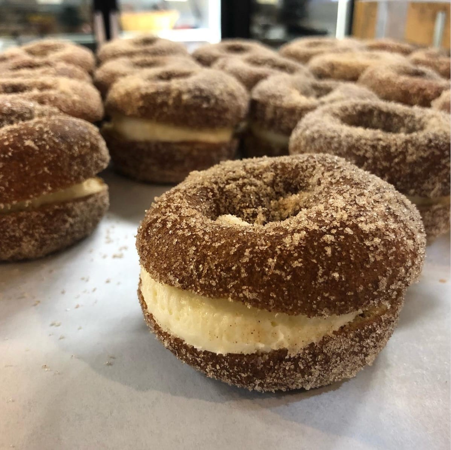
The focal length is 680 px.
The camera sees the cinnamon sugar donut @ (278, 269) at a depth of 7.7 inches.
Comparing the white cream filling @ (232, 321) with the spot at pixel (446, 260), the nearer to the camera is the white cream filling @ (232, 321).
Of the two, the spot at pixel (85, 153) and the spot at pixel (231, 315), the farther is the spot at pixel (85, 153).
